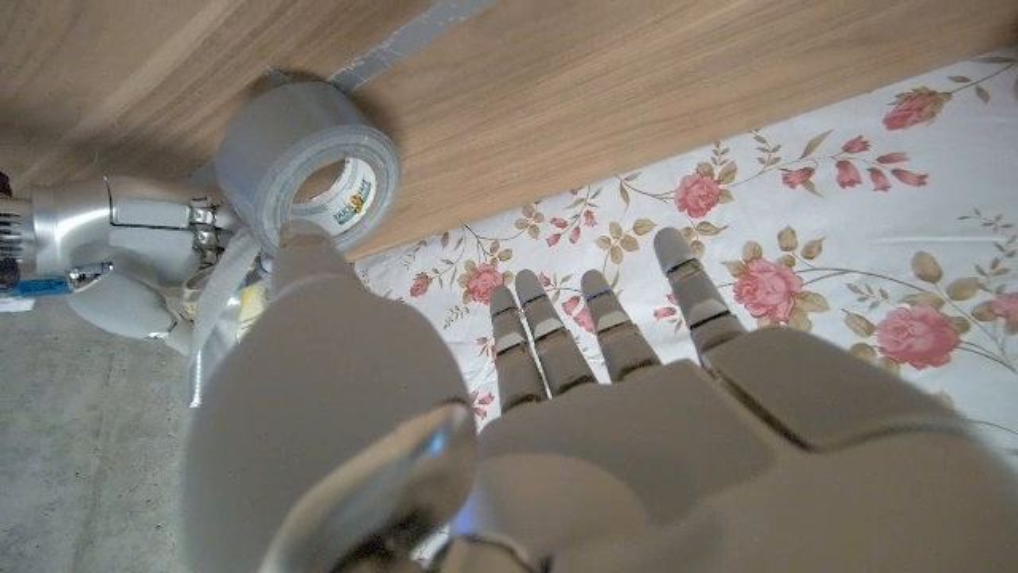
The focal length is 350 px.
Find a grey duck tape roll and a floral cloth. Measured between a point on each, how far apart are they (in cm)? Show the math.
Grey duck tape roll: pixel (303, 129), depth ≈ 25.3 cm
Floral cloth: pixel (843, 212), depth ≈ 34.1 cm
Offset across the image ≈ 47.4 cm
Depth offset = 34.1 - 25.3 = 8.8 cm
Straight-line distance = √(offset across the image² + depth offset²) = √(47.4² + 8.8²) = 48.2 cm
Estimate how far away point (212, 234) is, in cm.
31.2
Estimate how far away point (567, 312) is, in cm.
45.4
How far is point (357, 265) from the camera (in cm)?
65.5
